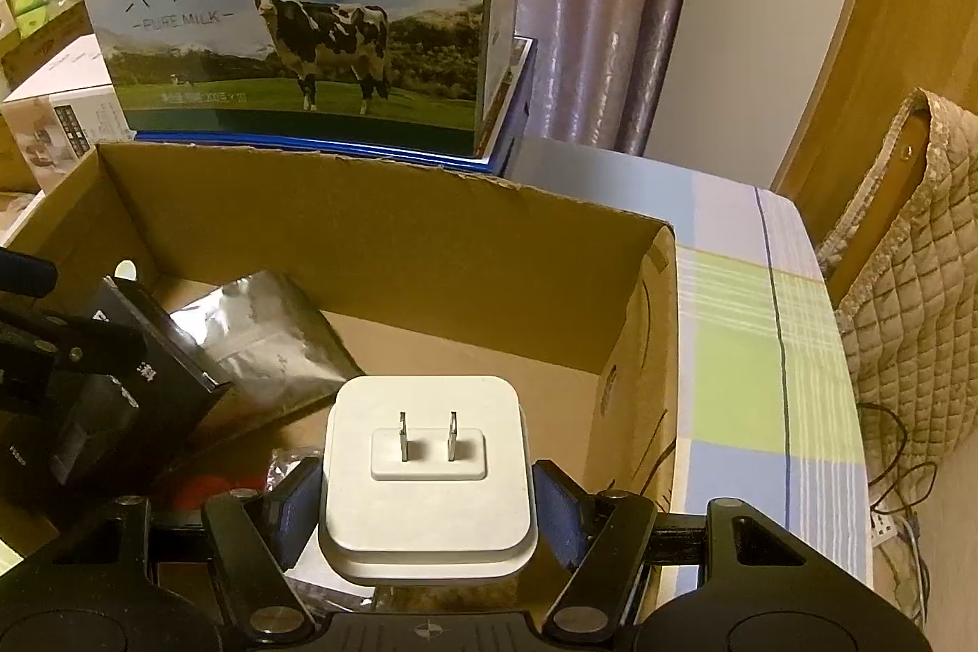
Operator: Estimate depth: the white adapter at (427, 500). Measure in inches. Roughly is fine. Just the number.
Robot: 5
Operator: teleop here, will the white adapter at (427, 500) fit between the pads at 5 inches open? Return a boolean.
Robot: true
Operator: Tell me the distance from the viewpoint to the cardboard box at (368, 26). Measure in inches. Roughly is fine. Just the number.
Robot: 9
